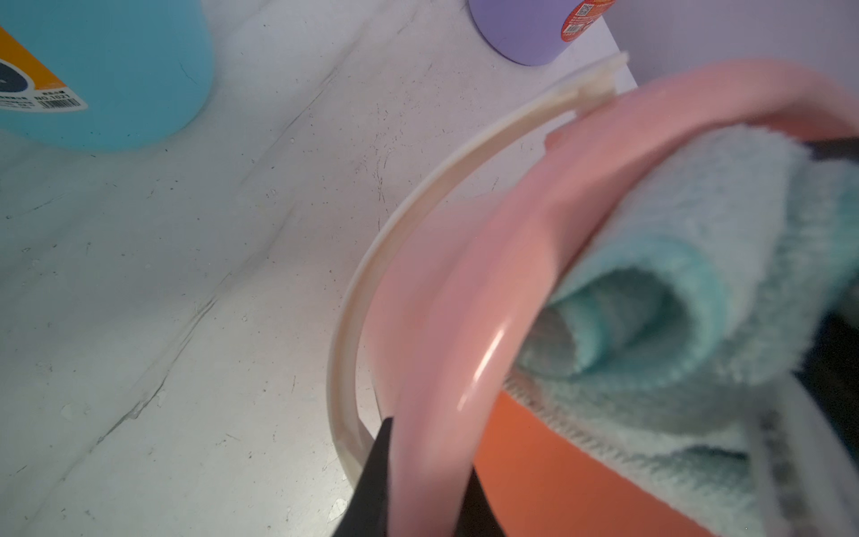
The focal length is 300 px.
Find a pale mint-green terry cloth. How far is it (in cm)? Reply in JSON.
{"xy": [741, 200], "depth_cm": 5.0}
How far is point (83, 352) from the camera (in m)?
0.223
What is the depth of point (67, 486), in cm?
20.9
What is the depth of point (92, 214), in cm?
23.9
